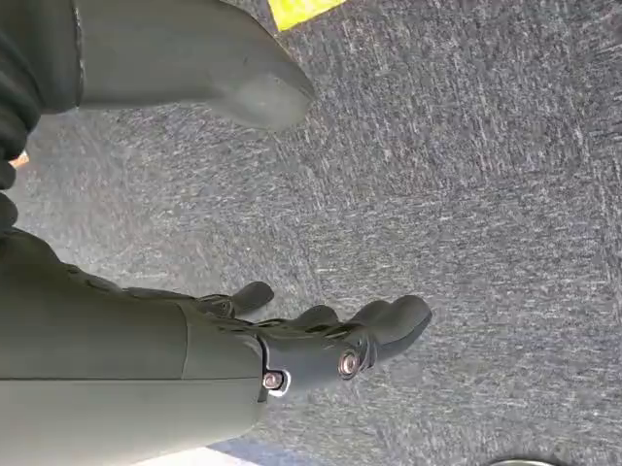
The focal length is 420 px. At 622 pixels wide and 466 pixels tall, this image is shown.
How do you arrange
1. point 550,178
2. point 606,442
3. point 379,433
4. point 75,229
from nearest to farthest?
point 550,178
point 606,442
point 379,433
point 75,229

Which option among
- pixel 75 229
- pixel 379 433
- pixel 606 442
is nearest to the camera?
pixel 606 442

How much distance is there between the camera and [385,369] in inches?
35.76

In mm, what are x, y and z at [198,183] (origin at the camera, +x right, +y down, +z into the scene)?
(-264, -116, 994)

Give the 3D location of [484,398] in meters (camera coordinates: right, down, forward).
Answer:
(0.334, 0.319, 0.800)

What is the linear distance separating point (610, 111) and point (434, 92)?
224 mm

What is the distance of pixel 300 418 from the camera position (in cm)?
116.2

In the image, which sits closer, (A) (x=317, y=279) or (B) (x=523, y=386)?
(B) (x=523, y=386)

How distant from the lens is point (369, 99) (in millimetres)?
681

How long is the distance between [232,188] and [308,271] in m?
0.249

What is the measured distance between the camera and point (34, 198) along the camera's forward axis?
1.507 meters

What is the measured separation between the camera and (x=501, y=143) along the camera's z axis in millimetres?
601

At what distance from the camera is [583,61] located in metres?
0.513

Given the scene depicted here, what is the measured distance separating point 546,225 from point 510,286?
12.1cm

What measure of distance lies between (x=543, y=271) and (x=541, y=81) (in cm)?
28.2

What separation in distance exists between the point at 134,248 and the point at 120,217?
0.098 meters

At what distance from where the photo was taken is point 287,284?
96.8 centimetres

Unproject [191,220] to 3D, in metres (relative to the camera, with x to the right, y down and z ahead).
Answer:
(-0.300, -0.031, 1.063)

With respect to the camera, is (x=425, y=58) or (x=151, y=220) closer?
(x=425, y=58)

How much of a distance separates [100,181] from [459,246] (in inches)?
40.14

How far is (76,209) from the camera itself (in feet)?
4.480

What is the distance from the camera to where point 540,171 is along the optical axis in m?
0.588

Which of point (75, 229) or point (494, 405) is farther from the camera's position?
point (75, 229)
